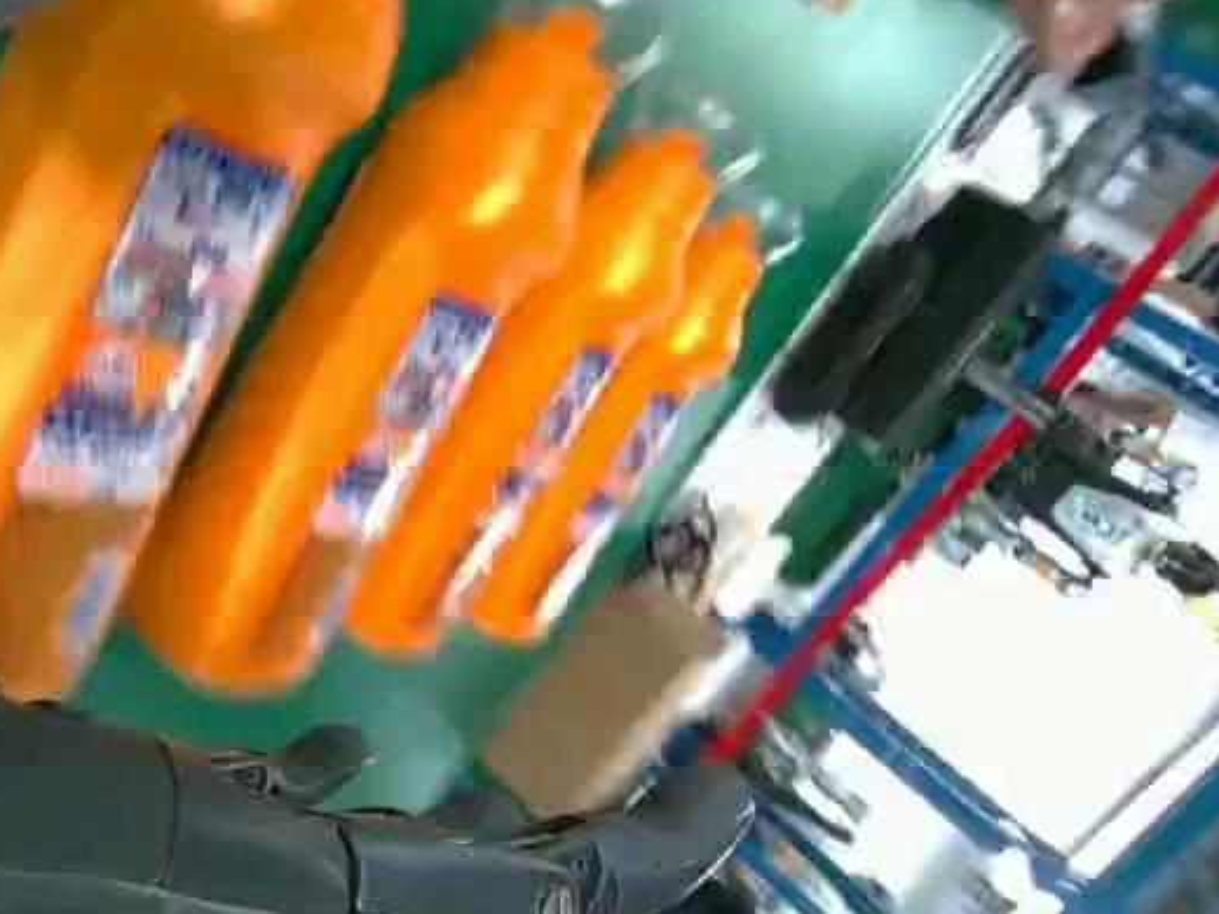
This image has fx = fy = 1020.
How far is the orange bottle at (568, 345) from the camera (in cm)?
47.1
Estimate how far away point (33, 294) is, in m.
0.245
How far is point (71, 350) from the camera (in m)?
0.256
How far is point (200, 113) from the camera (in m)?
0.233
